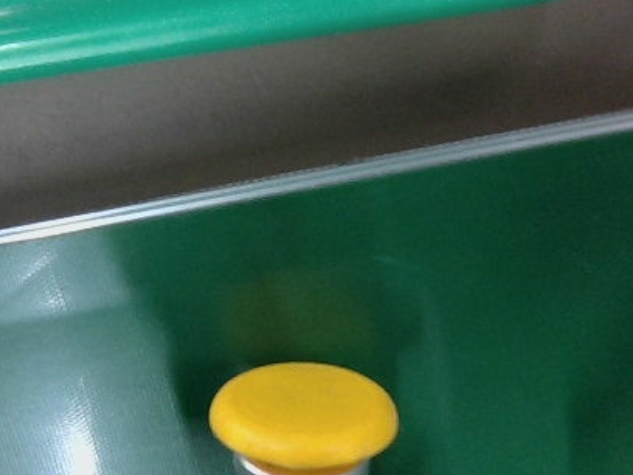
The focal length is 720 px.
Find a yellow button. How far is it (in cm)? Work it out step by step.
Location: (315, 418)
Edge pixels: (210, 419), (397, 419)
Span in pixels = 397 - 210 = 187 px
Real span ≈ 4.0 cm
Distance = focal length · real span / span in pixels = 720 · 4.0 / 187 = 15.4 cm
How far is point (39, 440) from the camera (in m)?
0.17
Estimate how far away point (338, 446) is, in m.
0.15
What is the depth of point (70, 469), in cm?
17.7
